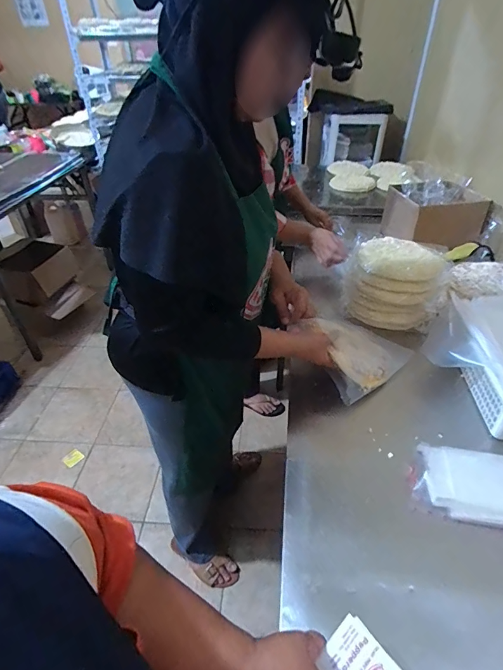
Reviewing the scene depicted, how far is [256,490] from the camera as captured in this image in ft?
4.577

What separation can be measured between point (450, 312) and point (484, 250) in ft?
1.167

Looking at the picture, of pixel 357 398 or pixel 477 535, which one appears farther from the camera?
pixel 357 398

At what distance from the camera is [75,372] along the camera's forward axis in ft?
5.962

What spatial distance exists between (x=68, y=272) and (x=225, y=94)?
1791mm

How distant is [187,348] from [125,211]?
0.300 metres

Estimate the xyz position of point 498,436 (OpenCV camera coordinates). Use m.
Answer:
(0.440, 0.181, 0.666)

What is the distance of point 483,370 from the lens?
2.304ft

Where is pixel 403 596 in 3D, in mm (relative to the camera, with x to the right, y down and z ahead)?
(197, 341, 486)

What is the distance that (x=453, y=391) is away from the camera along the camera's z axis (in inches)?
30.08

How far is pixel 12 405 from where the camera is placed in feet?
5.613

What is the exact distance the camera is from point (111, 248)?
55.5 centimetres

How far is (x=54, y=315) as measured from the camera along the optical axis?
6.542ft

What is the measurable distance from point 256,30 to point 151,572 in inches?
25.13

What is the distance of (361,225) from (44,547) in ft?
4.398

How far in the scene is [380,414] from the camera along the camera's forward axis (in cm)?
71.3

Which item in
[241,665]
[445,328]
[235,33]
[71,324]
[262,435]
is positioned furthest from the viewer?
[71,324]

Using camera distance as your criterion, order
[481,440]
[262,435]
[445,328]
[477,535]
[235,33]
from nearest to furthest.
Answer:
[235,33] < [477,535] < [481,440] < [445,328] < [262,435]

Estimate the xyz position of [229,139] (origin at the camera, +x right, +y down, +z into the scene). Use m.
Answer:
(-0.033, -0.295, 0.567)

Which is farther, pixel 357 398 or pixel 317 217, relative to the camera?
pixel 317 217

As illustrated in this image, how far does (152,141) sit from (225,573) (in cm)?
118.7

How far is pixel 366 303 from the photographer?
0.912 metres

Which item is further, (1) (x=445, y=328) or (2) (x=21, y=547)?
(1) (x=445, y=328)
